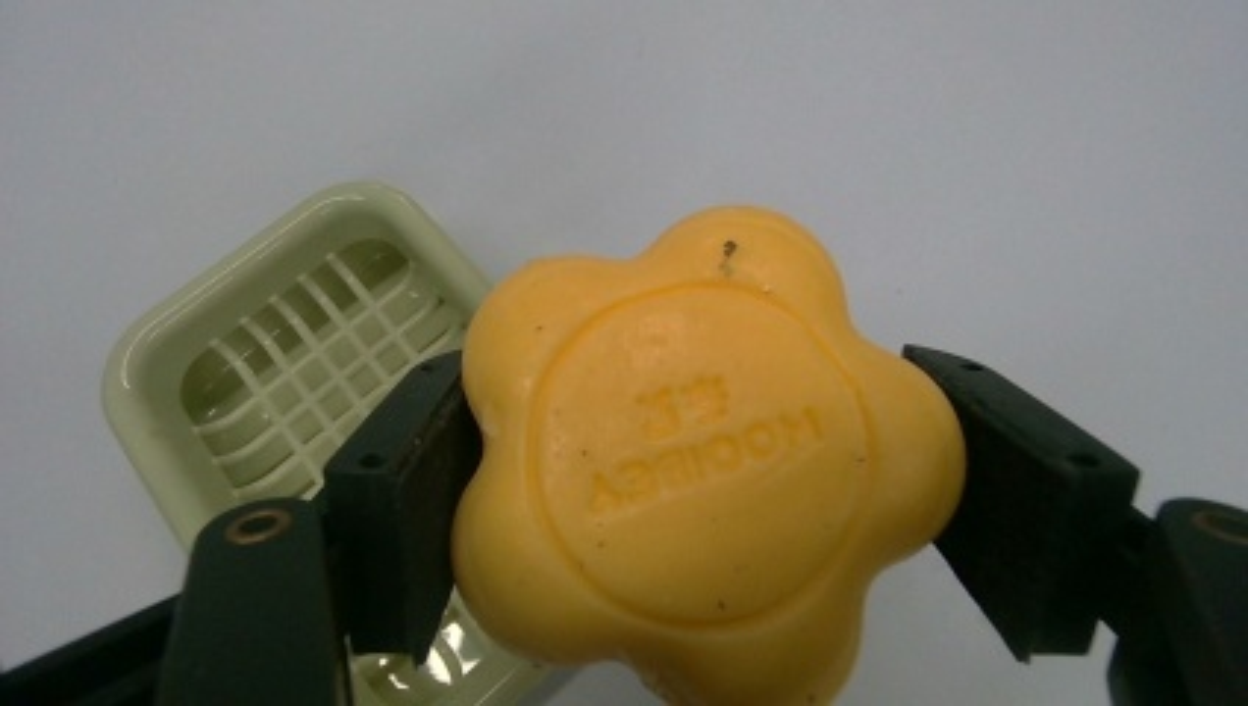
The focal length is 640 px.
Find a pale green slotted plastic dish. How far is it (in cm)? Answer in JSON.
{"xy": [254, 369], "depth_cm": 16.1}
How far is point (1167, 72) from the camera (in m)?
0.199
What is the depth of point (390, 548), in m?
0.066
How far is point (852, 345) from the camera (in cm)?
7.0
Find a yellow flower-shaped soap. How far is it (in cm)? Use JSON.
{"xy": [722, 463], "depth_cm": 6.4}
